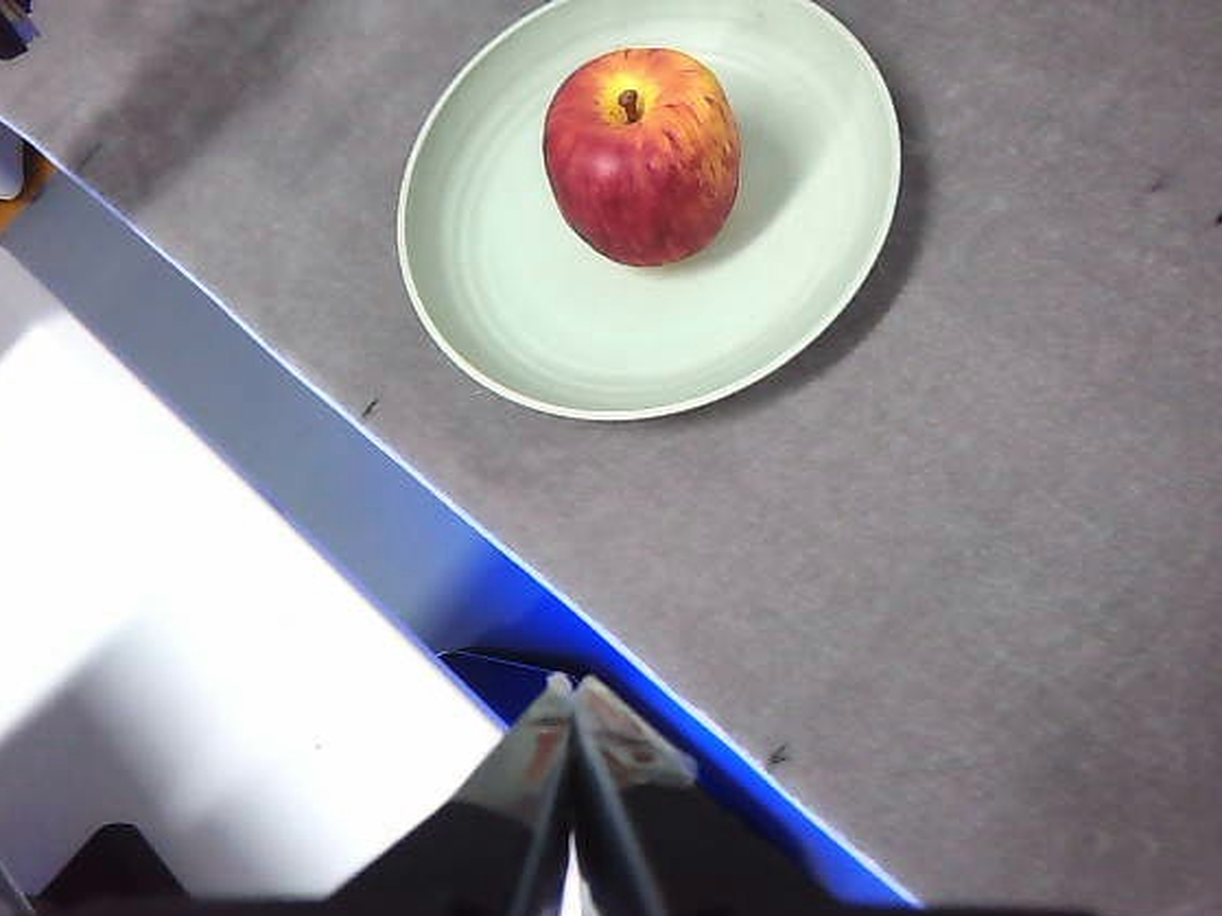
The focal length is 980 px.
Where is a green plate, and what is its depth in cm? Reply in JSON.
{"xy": [573, 333], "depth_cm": 40.3}
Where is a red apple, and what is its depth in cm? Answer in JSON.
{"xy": [641, 143], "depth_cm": 33.8}
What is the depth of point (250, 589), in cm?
40.7
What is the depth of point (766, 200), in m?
0.400
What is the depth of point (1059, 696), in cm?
32.7
